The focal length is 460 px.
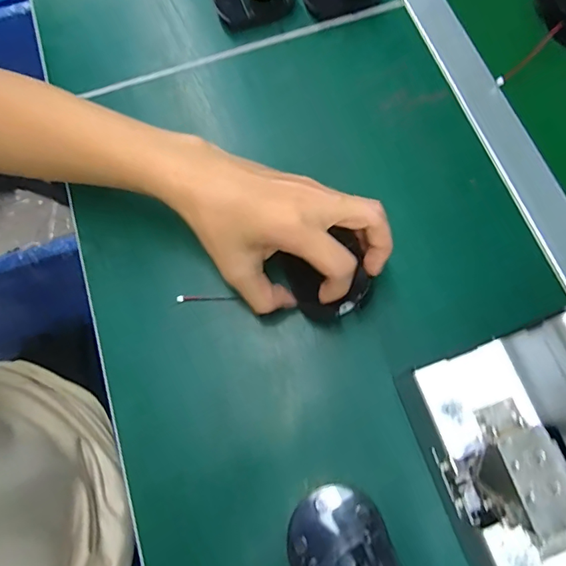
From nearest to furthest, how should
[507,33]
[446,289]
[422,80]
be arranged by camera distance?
1. [446,289]
2. [422,80]
3. [507,33]

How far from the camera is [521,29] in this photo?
3.713 feet

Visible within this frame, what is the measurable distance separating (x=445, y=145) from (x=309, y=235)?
0.587 ft

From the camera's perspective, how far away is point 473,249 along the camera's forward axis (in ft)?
1.175

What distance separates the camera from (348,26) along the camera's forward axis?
0.429 metres

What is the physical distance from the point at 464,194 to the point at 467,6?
3.494 ft

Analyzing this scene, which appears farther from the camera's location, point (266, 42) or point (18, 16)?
point (18, 16)

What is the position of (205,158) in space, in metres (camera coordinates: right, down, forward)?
(-0.052, -0.085, 0.309)

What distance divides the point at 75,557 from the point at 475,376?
1.072 feet

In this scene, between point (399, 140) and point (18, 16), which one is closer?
point (399, 140)

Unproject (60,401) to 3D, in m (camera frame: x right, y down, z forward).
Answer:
(-0.218, 0.114, 0.473)

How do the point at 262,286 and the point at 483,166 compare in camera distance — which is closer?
the point at 262,286

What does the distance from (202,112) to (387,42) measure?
0.189 meters

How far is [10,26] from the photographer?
2.280 ft

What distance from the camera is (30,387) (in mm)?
459

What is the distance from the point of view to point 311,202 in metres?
0.293

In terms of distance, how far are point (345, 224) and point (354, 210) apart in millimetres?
11

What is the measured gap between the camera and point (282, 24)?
0.429 meters

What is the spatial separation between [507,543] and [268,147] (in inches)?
12.87

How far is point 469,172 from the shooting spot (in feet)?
1.220

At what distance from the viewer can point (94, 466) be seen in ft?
1.406

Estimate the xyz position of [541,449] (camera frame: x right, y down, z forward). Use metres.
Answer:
(0.125, 0.080, 0.225)

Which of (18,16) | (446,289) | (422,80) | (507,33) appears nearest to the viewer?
(446,289)
